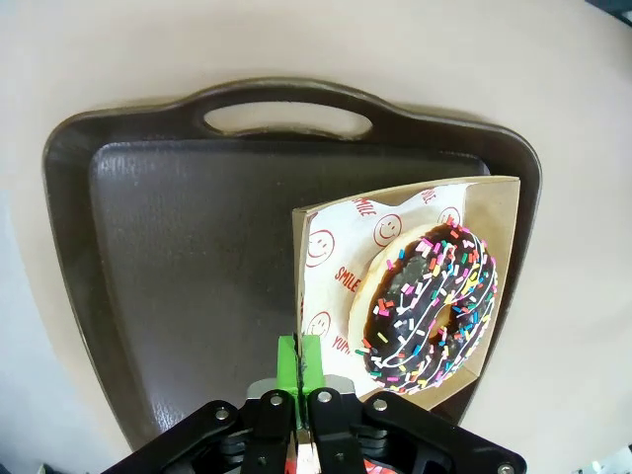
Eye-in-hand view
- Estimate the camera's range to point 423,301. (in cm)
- ~15.9 centimetres
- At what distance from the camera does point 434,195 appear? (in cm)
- ~16.7 centimetres
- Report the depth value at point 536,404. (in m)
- ~0.295 metres
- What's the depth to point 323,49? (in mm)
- ~173 millimetres
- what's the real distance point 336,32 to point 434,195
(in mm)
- ~101 millimetres
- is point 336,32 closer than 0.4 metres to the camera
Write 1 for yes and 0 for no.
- 1
